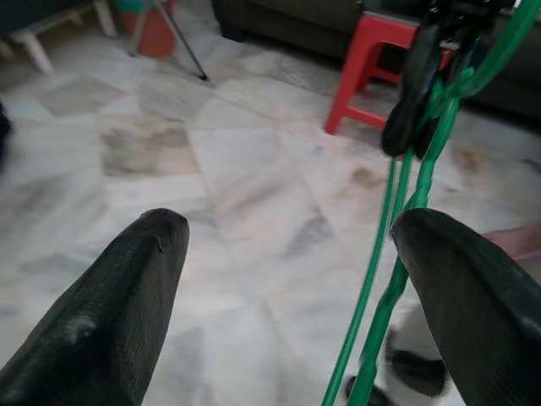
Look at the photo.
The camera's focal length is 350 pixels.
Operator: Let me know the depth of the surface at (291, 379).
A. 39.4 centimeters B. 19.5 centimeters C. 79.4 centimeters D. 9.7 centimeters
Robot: C. 79.4 centimeters
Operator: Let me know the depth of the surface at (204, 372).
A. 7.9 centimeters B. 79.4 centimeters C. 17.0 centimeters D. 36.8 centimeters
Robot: B. 79.4 centimeters
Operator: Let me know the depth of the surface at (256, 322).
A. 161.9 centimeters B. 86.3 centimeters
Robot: B. 86.3 centimeters
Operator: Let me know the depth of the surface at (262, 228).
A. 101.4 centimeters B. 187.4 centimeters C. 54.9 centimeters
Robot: A. 101.4 centimeters
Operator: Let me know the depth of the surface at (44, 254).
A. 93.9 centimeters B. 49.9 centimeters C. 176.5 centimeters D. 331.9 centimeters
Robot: A. 93.9 centimeters
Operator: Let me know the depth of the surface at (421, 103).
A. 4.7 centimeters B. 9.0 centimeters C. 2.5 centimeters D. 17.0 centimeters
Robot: D. 17.0 centimeters
